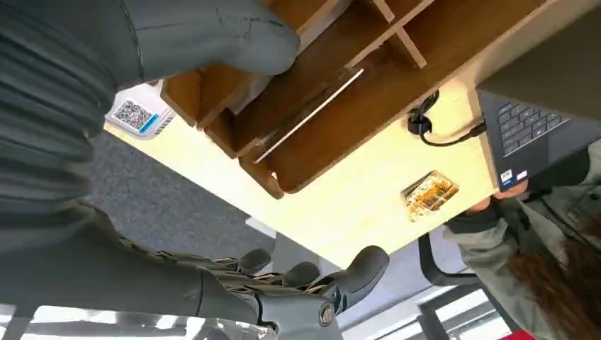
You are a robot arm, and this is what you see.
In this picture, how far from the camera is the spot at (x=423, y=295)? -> 300.4 cm.
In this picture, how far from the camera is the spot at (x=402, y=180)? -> 42.4 cm.
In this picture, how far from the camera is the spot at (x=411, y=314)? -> 310.9 cm.
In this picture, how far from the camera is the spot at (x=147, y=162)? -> 118.4 cm.
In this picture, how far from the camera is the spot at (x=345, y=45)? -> 15.0 cm.
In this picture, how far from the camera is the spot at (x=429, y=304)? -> 309.5 cm.
